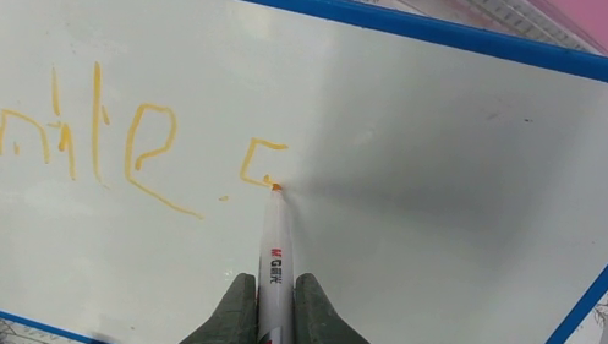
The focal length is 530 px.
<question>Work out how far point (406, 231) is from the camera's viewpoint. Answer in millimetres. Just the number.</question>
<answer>197</answer>
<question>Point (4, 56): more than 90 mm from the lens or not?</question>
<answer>Yep.</answer>
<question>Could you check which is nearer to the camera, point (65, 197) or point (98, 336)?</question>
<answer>point (65, 197)</answer>
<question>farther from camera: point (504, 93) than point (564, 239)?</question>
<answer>Nope.</answer>
